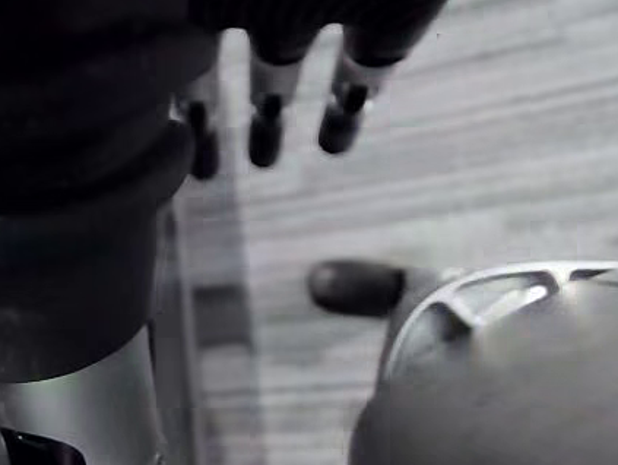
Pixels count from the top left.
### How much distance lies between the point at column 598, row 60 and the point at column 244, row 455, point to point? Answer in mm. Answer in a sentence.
They're about 669 mm apart.

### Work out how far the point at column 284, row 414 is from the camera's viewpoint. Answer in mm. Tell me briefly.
Looks like 593 mm.

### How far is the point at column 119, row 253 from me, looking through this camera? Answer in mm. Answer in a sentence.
It's roughly 67 mm from the lens.

